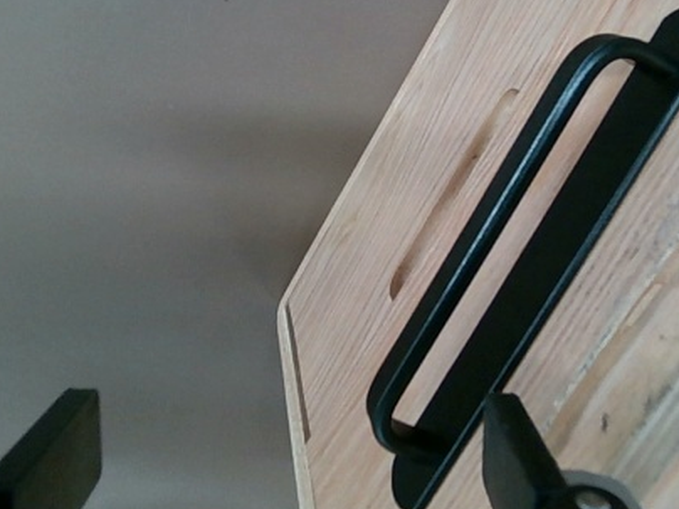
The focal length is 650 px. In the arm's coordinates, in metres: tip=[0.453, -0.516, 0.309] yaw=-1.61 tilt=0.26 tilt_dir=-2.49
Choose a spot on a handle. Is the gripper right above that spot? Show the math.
Handle: at (531, 252)
Where the gripper would land: (240, 80)
Offset right in the picture ≈ 0.095 m
Offset up in the picture ≈ -0.008 m
Picture right, in the arm's axes = (cos(yaw), sin(yaw)) = (cos(-1.61), sin(-1.61)) = (-0.039, -0.999)
Picture up, in the arm's axes = (-sin(yaw), cos(yaw)) = (0.999, -0.039)
Move = offset right · picture right + offset up · picture up = 0.095 · (-0.039, -0.999) + (-0.008) · (0.999, -0.039) = (-0.012, -0.095) m
Goal = tip + move = (0.453, -0.516) + (-0.012, -0.095) = (0.441, -0.611) m
Distance to move = √((-0.012)² + (-0.095)²) = 0.096 m
Lined up (within 0.02 m)? 0.096 ≥ 0.02, so no
